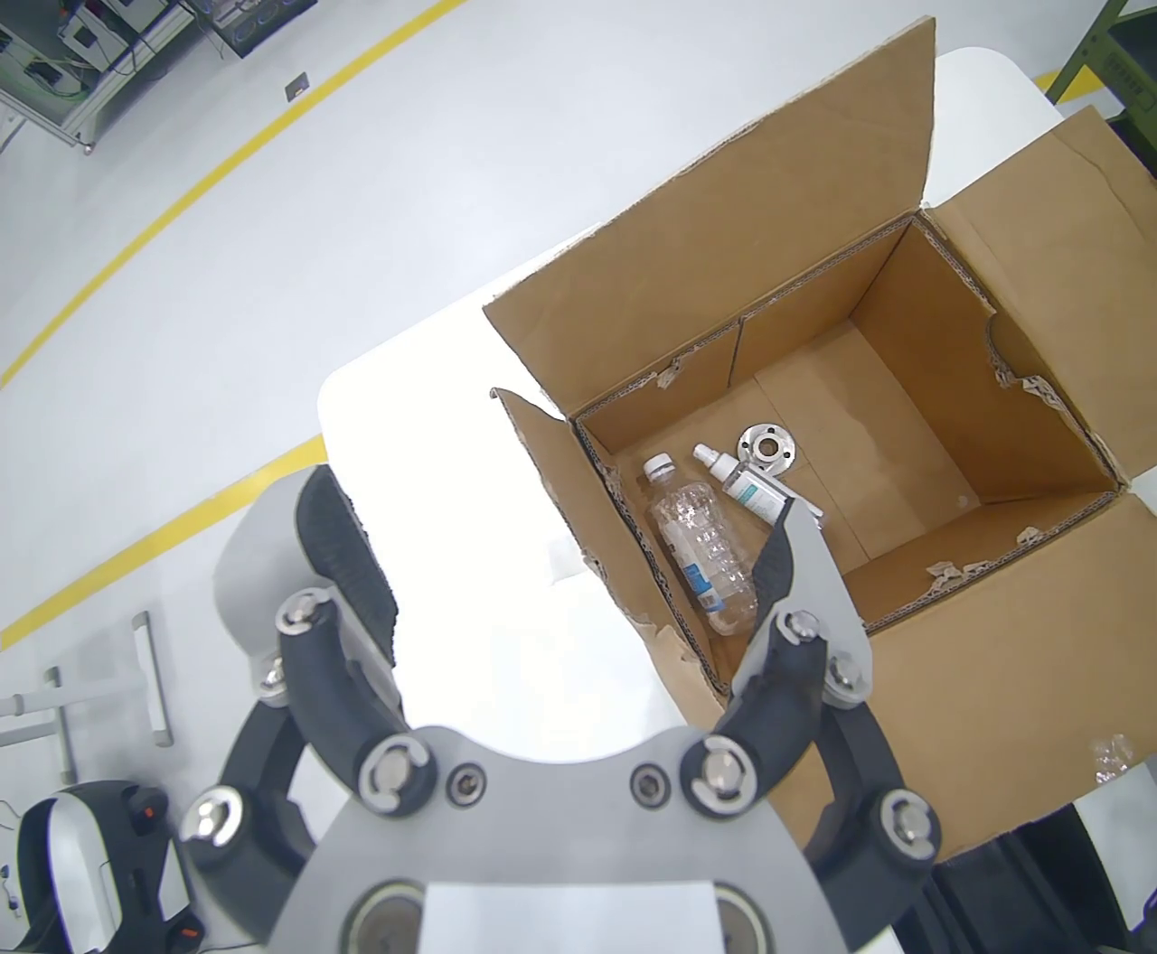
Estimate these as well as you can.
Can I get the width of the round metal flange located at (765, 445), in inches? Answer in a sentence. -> In reality, the round metal flange located at (765, 445) is 2.3 in wide.
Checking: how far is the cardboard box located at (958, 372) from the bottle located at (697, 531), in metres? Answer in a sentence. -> Measured in 3D, the distance from the cardboard box located at (958, 372) to the bottle located at (697, 531) is 0.256 m.
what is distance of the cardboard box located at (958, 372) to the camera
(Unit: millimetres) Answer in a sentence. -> From the viewpoint of this photo, the cardboard box located at (958, 372) is 344 mm away.
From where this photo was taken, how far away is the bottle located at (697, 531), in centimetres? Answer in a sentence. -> Along the camera's viewing axis, the bottle located at (697, 531) is 41.3 cm out.
